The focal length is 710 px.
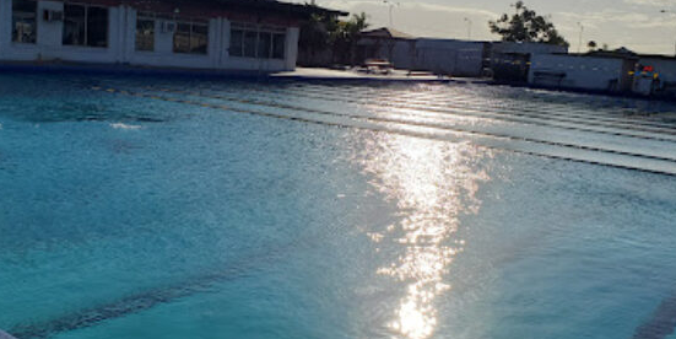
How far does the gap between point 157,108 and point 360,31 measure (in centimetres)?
4184

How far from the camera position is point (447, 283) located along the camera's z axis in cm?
532

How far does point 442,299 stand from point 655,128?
16.3 meters

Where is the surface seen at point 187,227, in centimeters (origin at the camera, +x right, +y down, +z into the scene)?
(-133, 51, 616)

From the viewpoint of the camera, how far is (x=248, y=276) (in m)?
5.07

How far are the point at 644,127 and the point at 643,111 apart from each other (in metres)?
6.87

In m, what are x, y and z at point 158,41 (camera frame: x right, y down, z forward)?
(-7.49, -5.37, 29.30)

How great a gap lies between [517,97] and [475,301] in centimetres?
2529

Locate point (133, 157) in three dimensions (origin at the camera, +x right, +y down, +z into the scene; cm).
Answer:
(-272, -16, 928)

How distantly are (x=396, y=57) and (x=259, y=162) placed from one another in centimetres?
4471

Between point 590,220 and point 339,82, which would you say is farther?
point 339,82

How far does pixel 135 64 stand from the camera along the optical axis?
28348mm

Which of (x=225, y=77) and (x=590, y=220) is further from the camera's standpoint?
(x=225, y=77)

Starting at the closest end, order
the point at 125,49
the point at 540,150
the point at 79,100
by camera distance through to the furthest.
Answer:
the point at 540,150 < the point at 79,100 < the point at 125,49

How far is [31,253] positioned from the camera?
16.8ft

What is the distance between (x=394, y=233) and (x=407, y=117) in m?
11.5

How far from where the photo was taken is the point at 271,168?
9.30m

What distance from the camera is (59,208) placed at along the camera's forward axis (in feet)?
21.1

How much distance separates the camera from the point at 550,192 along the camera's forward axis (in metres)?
9.23

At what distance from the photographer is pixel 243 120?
14295 millimetres

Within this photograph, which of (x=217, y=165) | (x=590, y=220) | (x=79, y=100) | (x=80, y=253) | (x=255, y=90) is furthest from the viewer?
(x=255, y=90)

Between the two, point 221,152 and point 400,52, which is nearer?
point 221,152

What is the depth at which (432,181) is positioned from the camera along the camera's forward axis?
9.37m
